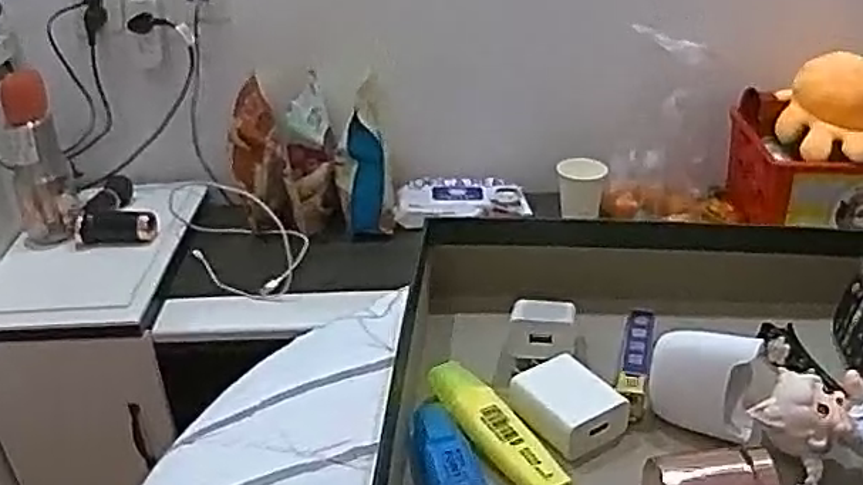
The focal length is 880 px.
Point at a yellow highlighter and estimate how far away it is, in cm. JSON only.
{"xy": [465, 391], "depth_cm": 45.5}
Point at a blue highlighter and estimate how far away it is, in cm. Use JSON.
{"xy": [449, 470], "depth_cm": 41.2}
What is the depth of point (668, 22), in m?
1.250
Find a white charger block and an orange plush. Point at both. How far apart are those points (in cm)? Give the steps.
White charger block: at (567, 404), depth ≈ 43.7 cm
Orange plush: at (836, 103), depth ≈ 115.4 cm
Gap across the image ≈ 57.8 cm
Depth gap = 115.4 − 43.7 = 71.7 cm
Straight-line distance = √(gap across the image² + depth gap²) = √(57.8² + 71.7²) = 92.1 cm
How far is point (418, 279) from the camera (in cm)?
48.8
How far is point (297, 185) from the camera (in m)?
1.237
